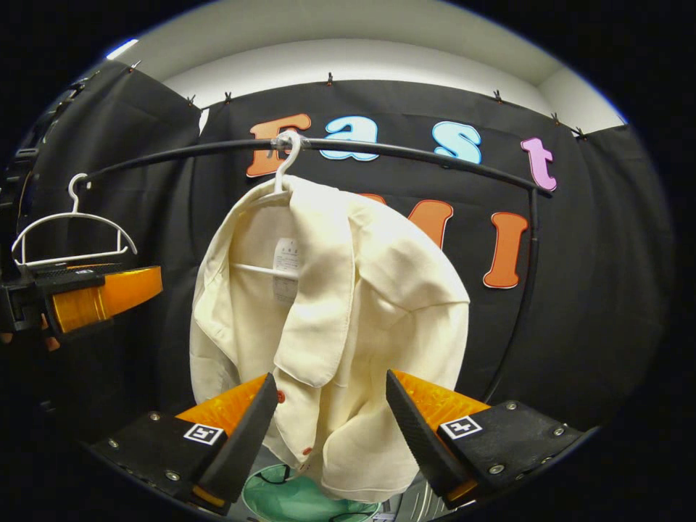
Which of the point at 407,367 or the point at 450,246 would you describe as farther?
the point at 450,246

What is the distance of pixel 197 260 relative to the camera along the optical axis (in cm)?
86.6

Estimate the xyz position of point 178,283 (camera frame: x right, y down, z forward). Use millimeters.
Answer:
(-742, 108, 818)

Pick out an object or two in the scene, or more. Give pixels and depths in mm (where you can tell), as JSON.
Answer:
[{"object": "green hamper", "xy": [286, 496]}, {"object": "cream shirt", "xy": [337, 318], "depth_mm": 186}]

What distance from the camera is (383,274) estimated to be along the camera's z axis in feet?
0.582

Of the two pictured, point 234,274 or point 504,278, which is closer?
point 234,274

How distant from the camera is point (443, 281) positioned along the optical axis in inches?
6.13

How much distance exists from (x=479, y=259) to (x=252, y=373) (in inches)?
32.45

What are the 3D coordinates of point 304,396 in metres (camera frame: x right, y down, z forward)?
(-0.042, 0.159, 0.198)

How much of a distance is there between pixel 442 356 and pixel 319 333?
10.4cm

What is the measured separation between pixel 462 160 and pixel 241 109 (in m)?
1.225

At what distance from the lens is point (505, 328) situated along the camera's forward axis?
75.7 cm

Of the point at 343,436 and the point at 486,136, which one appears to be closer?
the point at 343,436

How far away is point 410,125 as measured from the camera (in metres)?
0.806

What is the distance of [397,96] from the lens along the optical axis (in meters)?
0.811

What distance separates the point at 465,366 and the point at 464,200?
2.491 ft

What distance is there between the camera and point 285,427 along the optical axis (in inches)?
7.16

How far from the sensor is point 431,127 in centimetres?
78.9
